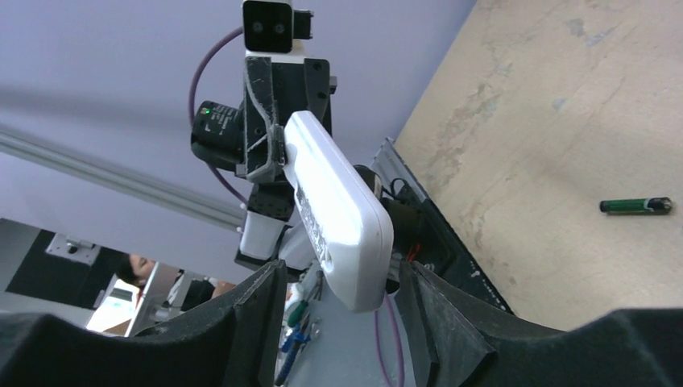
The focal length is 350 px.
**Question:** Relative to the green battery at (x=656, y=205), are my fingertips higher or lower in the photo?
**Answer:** The fingertips are lower in the photo.

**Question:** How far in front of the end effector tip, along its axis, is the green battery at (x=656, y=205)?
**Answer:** Approximately 75 mm.

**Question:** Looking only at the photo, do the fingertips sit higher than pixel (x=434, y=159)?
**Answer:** No.

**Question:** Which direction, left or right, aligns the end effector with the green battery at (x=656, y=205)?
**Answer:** I'm going with right.

